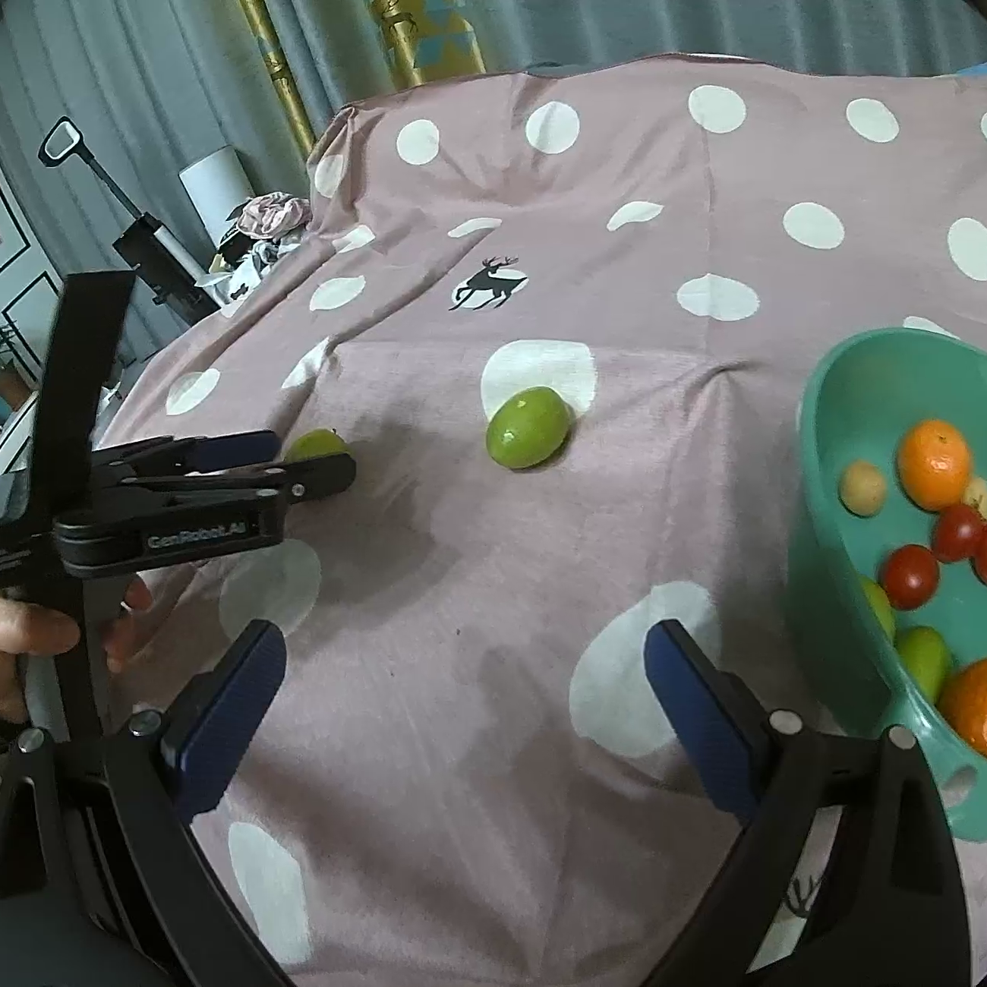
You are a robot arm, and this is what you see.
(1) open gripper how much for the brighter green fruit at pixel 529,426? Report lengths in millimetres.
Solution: The width of the brighter green fruit at pixel 529,426 is 48mm.
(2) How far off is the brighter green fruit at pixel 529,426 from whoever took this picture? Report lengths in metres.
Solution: The brighter green fruit at pixel 529,426 lies at roughly 0.228m from the camera.
